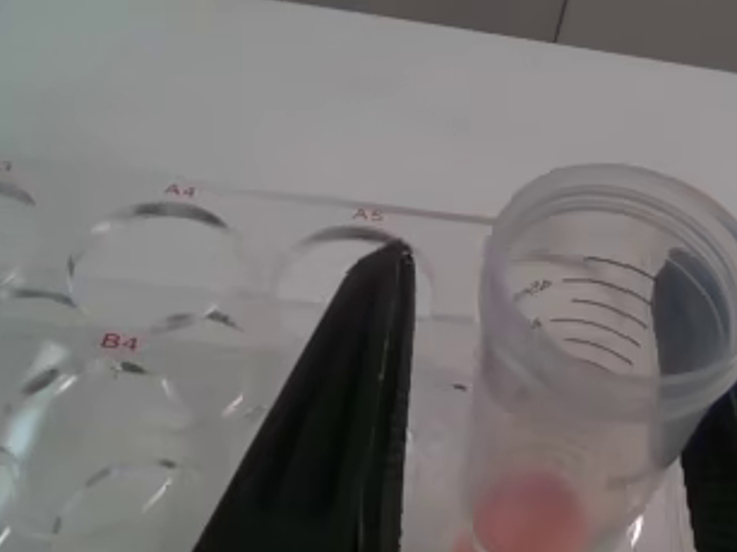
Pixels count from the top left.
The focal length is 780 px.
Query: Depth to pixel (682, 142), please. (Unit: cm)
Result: approx. 28 cm
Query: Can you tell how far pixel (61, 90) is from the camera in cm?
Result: approx. 28 cm
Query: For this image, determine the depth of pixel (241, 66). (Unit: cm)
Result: approx. 29 cm
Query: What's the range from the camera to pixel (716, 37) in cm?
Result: approx. 85 cm
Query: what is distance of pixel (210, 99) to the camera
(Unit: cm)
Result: approx. 28 cm
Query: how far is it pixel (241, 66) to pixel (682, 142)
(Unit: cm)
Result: approx. 16 cm
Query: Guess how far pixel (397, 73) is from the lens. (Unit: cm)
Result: approx. 29 cm
